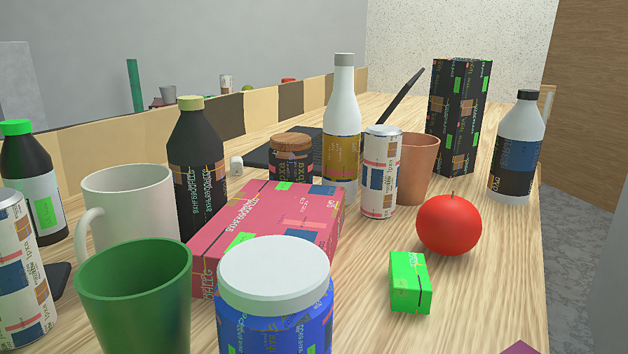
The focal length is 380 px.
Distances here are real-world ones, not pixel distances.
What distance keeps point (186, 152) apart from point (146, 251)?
0.514 ft

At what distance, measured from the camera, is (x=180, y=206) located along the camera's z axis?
0.469m

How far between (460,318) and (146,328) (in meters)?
0.285

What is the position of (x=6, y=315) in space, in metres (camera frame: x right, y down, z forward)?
(-0.254, 0.114, 0.314)

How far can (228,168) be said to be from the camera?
2.515 feet

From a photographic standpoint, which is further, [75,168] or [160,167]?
[75,168]

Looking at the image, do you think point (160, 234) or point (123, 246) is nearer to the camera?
point (123, 246)

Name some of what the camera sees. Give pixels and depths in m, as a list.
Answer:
- jar [291,158]: 0.561 m
- bottle [195,167]: 0.447 m

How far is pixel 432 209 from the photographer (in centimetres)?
45.8

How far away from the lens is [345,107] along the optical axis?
56.3 centimetres

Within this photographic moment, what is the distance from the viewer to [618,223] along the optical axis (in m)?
1.425

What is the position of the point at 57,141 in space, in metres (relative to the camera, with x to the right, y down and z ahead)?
(-0.403, -0.056, 0.599)

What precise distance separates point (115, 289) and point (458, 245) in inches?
13.99

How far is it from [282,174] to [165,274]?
27.9cm

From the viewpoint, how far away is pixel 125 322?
0.817ft

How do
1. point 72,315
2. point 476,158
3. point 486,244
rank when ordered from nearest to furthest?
point 72,315 → point 486,244 → point 476,158

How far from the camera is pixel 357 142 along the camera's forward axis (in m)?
0.586

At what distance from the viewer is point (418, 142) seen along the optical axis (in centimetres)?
64.1
